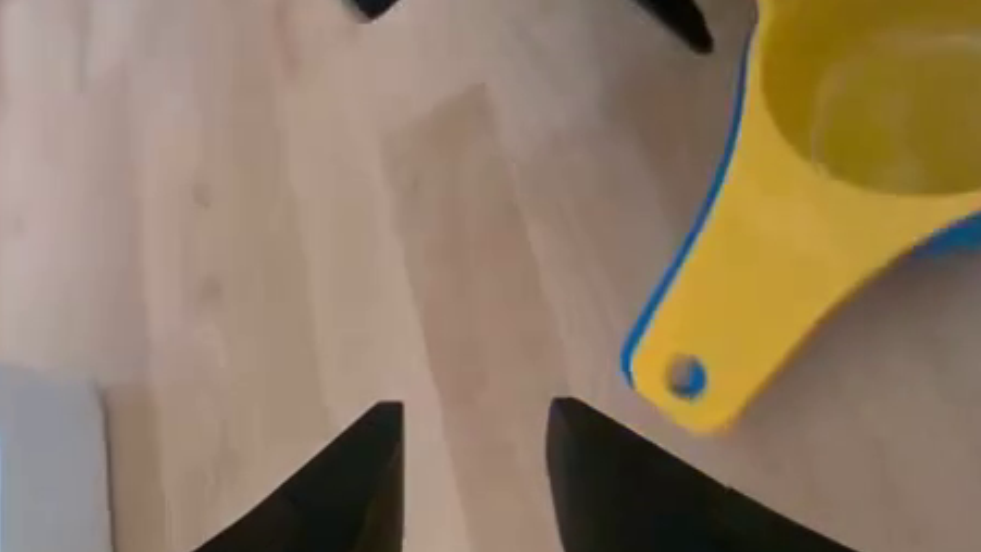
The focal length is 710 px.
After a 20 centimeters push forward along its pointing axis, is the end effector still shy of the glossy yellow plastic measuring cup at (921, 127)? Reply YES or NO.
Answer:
NO.
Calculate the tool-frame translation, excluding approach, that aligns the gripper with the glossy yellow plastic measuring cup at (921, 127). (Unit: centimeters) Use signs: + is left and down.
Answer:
[-12.4, -4.0]
